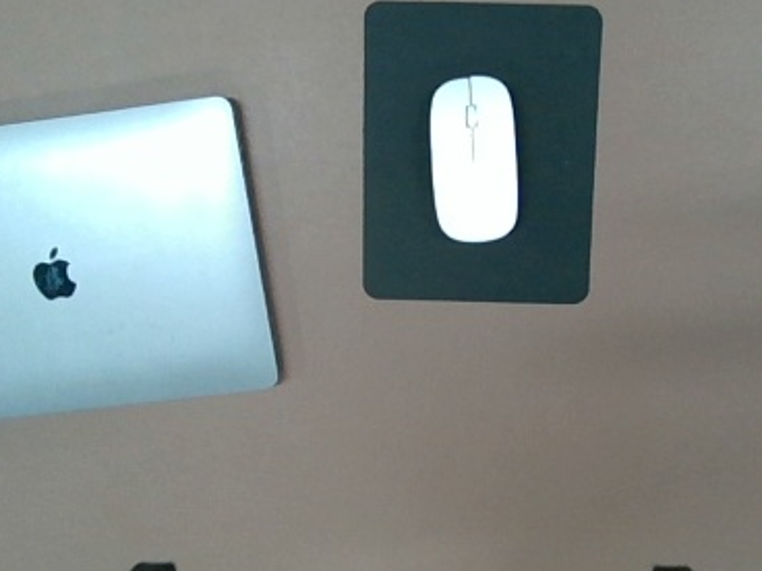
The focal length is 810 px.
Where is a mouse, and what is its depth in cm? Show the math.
Pixel: (473, 135)
Edges: (470, 75), (477, 240)
Apparent span = √((477 - 470)² + (240 - 75)²) = 165 px
True span ≈ 11.2 cm
Depth = focal length × true span / apparent span = 810 × 11.2 / 165 = 55.0 cm
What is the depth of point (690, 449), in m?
0.613
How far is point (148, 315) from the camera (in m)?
0.586
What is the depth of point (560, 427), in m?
0.610
